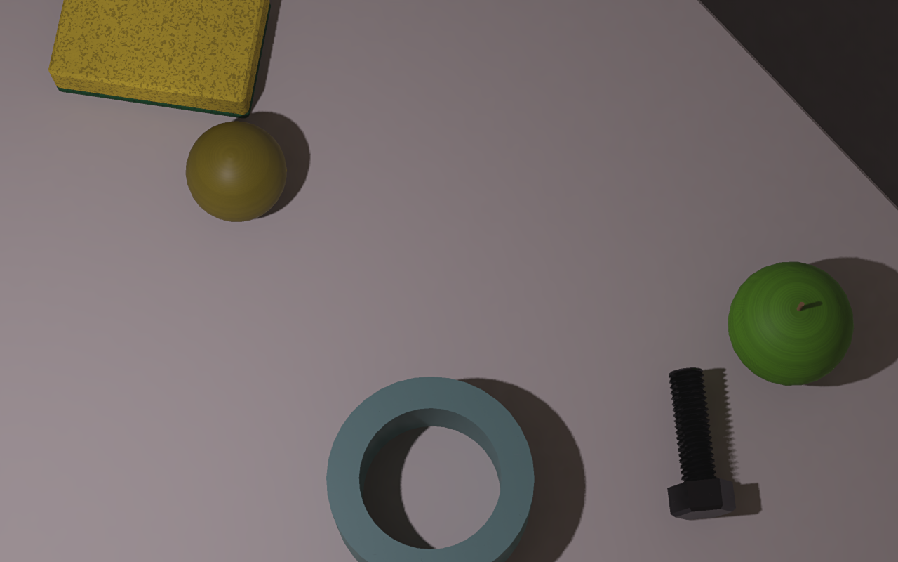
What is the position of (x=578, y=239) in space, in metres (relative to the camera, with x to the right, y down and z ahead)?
(0.074, -0.023, 1.222)

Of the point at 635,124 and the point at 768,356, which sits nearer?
the point at 768,356

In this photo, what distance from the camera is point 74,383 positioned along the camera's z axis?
1.20 metres

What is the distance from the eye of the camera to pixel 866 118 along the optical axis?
2.03 m

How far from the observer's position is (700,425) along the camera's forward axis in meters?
1.17

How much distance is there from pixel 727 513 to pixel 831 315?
0.12 metres

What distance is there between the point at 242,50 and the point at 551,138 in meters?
0.18

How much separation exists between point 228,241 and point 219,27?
0.12 meters

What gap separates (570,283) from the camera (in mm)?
1215

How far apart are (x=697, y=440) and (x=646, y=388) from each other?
1.87 inches

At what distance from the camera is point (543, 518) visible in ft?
3.87

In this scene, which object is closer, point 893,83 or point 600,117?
point 600,117

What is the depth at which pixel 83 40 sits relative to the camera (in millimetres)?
1225

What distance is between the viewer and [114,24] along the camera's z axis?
1.23 m

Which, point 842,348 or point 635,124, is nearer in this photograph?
point 842,348

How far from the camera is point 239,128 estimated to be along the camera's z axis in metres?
1.19

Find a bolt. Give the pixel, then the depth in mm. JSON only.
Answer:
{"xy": [695, 453], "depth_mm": 1164}

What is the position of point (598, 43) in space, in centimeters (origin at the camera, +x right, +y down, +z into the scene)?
(8.8, -13.9, 125.4)
